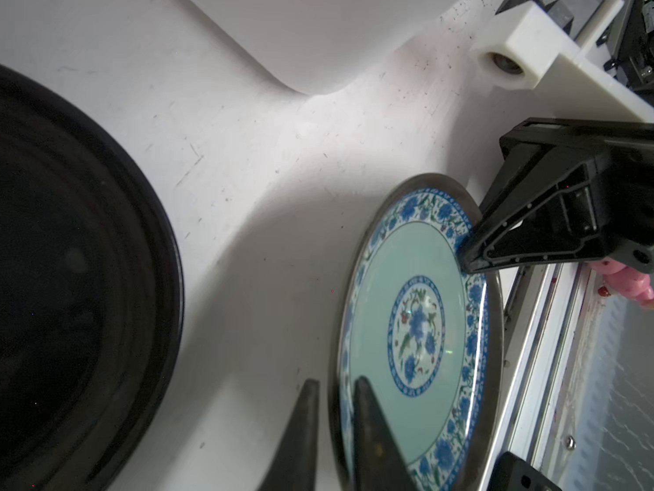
* **claw tip to the black plate at (49,272) distance (inches):** 4.0
* **jaw tips to the teal floral plate at (420,321) forward along the gripper's pointing direction (inches):** 2.2
* **the teal floral plate at (420,321) side-to-side offset from the jaws (inches; count left as positive):** -1.8
